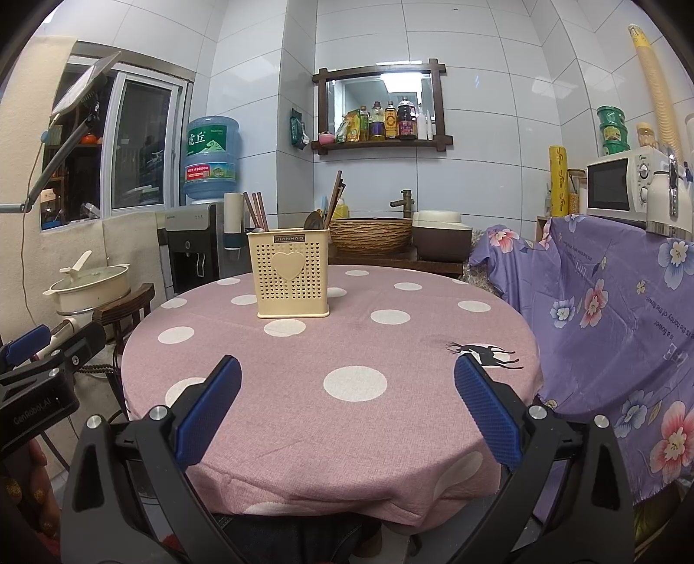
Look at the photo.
depth of the spot at column 454, row 63:
105.6 centimeters.
dist the spot at column 175, row 273 to the spot at column 345, row 225:
84.3 centimeters.
farther from camera (the spot at column 137, row 381 vs the spot at column 358, row 130):
The spot at column 358, row 130.
the spot at column 390, row 141 camera range:
123.0 centimeters.
estimated depth of the spot at column 404, row 336:
40.1 centimeters.
the spot at column 175, row 273 distance from viewpoint:
108.9 centimeters.
